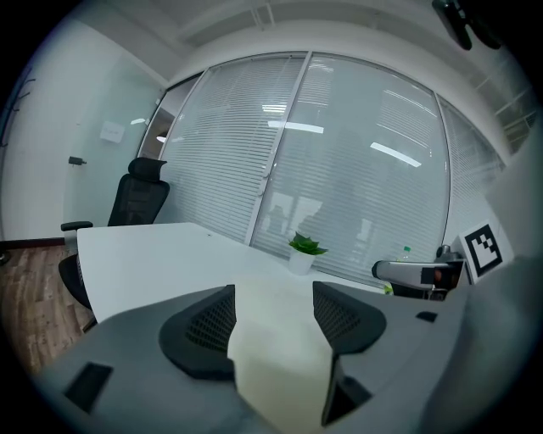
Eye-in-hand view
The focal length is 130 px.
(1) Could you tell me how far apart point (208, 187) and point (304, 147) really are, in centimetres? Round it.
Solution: 61 centimetres.
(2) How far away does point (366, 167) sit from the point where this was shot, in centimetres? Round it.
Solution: 53 centimetres.
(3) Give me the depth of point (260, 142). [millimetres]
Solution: 660 millimetres.
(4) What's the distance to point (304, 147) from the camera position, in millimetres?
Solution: 603 millimetres.
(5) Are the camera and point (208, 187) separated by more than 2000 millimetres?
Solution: No.
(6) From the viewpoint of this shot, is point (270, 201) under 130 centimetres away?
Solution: Yes.
